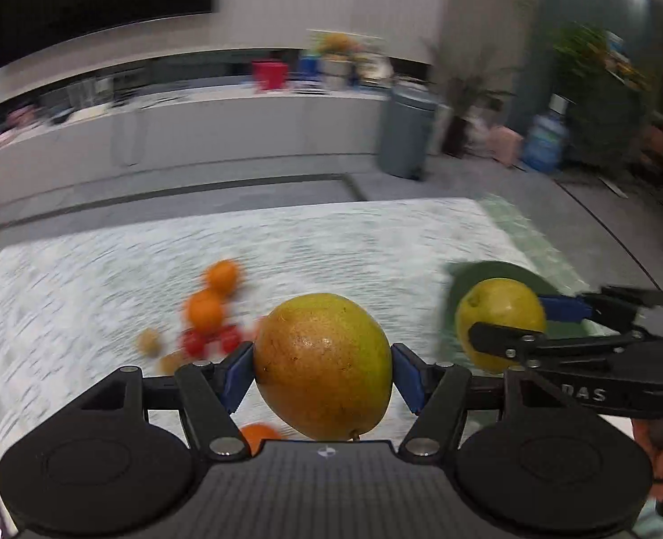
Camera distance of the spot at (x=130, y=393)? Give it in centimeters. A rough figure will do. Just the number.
7
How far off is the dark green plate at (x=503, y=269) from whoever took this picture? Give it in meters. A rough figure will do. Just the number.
0.35
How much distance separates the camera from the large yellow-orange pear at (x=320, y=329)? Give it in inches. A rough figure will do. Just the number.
5
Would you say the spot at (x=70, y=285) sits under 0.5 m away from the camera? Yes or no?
Yes
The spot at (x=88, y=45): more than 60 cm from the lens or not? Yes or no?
Yes
